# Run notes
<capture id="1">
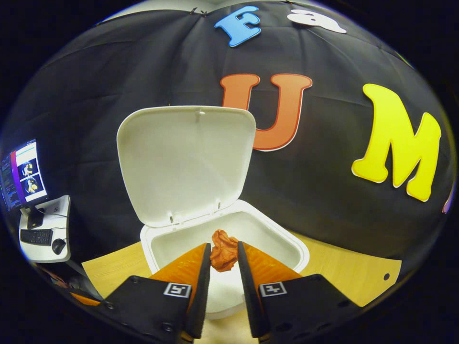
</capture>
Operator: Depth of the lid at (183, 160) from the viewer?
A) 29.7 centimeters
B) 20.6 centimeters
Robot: B
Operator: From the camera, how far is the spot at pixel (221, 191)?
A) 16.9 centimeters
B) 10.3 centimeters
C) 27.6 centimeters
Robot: C
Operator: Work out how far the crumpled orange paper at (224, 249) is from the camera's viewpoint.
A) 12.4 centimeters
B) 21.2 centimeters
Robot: A
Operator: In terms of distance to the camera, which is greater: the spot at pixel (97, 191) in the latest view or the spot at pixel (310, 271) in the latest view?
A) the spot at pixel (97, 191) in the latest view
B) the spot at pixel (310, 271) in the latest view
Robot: A
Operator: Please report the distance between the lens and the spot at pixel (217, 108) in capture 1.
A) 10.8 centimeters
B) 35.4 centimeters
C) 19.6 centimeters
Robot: C
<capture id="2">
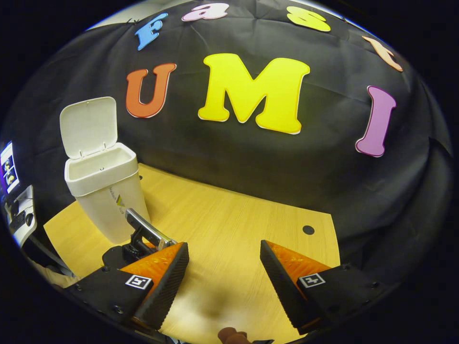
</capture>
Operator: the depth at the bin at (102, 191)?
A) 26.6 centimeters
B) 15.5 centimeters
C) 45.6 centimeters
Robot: A
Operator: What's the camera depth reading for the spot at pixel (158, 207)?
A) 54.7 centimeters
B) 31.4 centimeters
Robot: A
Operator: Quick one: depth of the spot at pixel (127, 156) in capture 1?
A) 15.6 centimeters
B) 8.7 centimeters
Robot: A
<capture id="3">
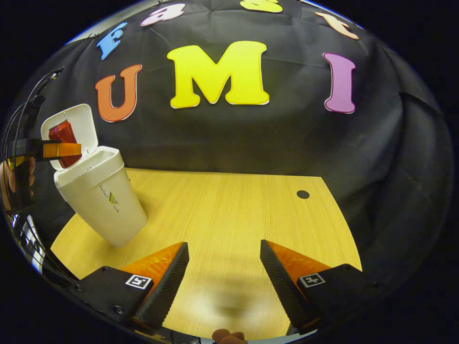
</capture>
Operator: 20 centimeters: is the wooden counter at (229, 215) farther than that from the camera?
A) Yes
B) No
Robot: A
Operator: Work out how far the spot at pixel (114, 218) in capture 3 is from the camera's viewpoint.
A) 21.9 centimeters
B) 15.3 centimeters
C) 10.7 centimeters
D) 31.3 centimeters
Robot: D
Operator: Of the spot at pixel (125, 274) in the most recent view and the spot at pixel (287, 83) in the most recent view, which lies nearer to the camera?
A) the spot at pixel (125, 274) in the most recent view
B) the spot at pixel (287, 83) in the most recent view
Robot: A
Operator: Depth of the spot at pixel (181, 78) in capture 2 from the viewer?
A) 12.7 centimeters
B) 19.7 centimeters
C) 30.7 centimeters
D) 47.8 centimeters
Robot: D
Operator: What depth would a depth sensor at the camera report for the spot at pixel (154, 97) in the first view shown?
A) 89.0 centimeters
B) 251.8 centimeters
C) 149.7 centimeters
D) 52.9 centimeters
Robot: D
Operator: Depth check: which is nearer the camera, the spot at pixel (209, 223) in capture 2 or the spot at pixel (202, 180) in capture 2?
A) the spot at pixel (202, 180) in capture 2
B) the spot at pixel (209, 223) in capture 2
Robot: B
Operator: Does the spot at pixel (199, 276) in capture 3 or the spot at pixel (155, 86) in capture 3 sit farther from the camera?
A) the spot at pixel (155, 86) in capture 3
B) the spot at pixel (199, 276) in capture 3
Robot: A
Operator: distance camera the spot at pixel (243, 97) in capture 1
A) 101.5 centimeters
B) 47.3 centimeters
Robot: B
